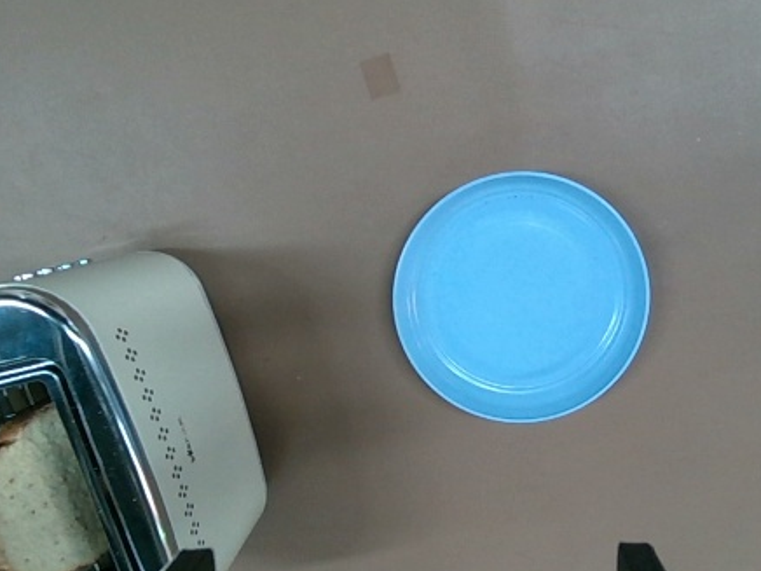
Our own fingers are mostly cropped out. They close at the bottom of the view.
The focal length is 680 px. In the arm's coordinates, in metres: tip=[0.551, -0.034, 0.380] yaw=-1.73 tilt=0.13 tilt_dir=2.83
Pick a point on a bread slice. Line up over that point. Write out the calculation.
Bread slice: pixel (27, 502)
Where the gripper would land: (461, 278)
Gap right in the picture ≈ -0.237 m
Gap up in the picture ≈ -0.086 m
Picture right, in the arm's axes = (cos(yaw), sin(yaw)) = (cos(-1.73), sin(-1.73)) = (-0.159, -0.987)
Picture up, in the arm's axes = (-sin(yaw), cos(yaw)) = (0.987, -0.159)
Move = gap right * picture right + gap up * picture up = -0.237 * (-0.159, -0.987) + (-0.086) * (0.987, -0.159) = (-0.047, 0.248) m
New position = tip + move = (0.551, -0.034) + (-0.047, 0.248) = (0.504, 0.214) m
Length of the move = sqrt((-0.047)^2 + 0.248^2) = 0.252 m
Lined up before the move (within 0.02 m)? 0.252 >= 0.02, so no
